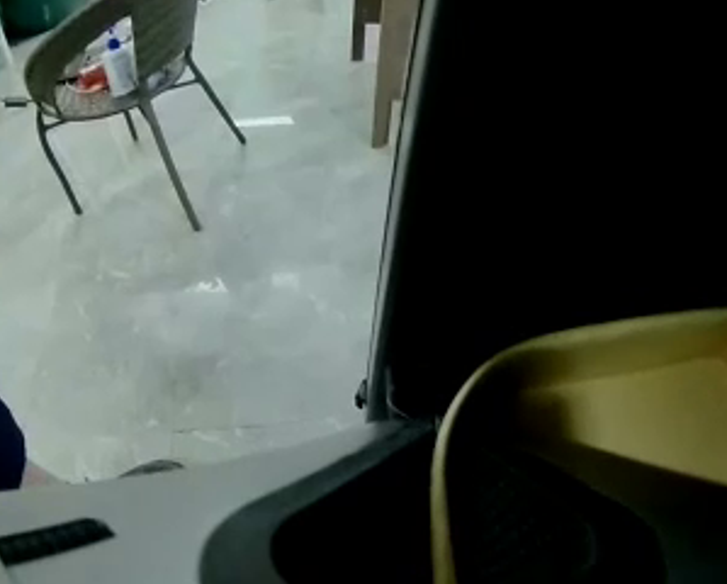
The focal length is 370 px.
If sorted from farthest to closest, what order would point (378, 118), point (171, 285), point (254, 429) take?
1. point (378, 118)
2. point (171, 285)
3. point (254, 429)

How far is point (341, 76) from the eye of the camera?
156.9cm

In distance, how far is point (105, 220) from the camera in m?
1.10

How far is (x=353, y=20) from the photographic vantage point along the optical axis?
4.832ft

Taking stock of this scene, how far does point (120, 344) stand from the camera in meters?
0.90

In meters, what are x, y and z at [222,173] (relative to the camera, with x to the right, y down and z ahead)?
(-0.490, -0.389, 1.215)

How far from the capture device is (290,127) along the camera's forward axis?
4.434ft

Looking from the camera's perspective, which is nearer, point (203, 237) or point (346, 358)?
point (346, 358)

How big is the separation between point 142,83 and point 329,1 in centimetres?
210.1

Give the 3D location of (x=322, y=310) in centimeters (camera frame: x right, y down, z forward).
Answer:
(-10.5, 4.7, 95.3)

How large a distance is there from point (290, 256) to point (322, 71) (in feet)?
3.58

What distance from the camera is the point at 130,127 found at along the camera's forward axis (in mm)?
1302

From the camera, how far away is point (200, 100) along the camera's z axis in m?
1.46

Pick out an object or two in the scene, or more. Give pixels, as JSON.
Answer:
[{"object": "yellow container", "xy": [701, 395]}]

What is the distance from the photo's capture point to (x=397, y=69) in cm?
97.5

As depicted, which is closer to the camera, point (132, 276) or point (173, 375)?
point (173, 375)

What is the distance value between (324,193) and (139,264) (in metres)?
0.59

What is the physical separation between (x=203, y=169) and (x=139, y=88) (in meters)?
0.47
